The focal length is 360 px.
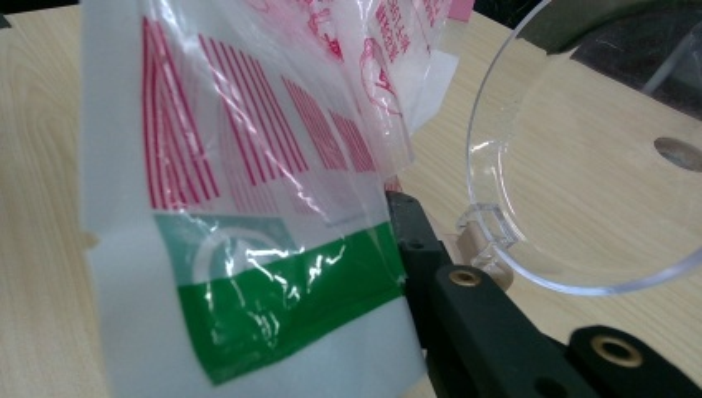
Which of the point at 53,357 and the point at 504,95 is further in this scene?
the point at 53,357

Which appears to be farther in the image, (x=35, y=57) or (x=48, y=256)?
(x=35, y=57)

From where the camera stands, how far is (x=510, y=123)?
0.13 metres

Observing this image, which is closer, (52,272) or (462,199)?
(52,272)

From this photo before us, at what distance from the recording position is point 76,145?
270 millimetres

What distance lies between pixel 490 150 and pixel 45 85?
0.37 meters

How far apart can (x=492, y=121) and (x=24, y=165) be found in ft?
1.01

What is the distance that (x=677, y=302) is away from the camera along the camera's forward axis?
23.4 centimetres

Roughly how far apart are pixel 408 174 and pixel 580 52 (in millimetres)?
177

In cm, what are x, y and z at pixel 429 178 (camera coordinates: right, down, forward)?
(6.3, -1.6, 28.5)

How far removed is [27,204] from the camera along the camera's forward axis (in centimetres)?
23.2

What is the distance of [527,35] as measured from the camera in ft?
0.36

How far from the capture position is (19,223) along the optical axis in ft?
0.73

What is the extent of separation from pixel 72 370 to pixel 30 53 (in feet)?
1.06

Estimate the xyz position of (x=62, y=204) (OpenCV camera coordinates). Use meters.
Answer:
(-0.190, 0.004, 0.235)

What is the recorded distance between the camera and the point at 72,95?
30.7 cm

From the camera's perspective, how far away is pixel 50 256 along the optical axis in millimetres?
210
